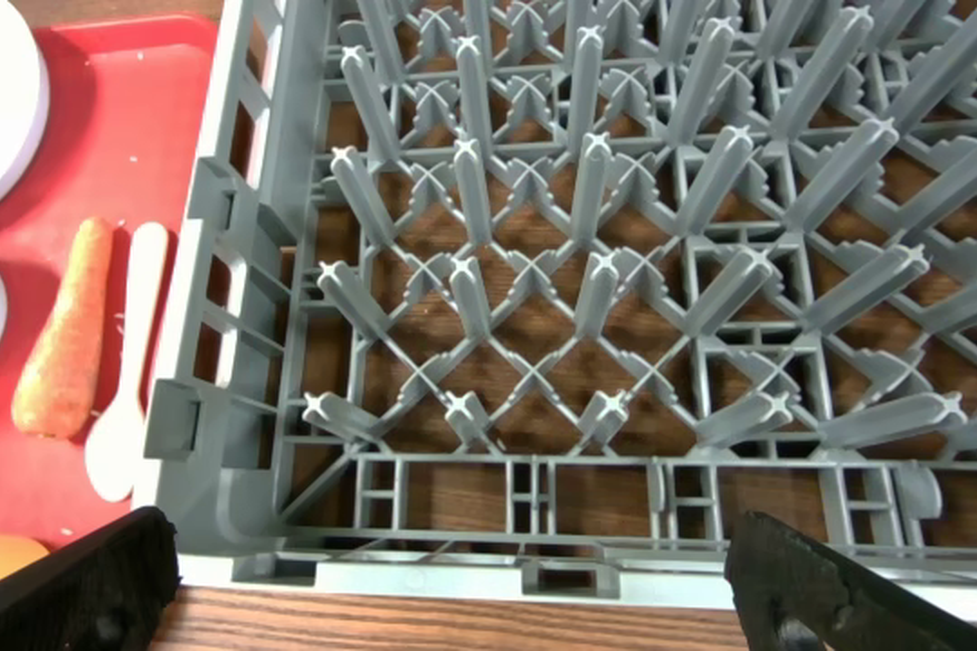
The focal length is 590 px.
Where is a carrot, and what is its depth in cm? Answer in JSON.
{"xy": [51, 405], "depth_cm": 29.5}
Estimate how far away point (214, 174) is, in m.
0.251
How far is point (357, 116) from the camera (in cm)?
35.5
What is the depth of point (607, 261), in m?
0.212
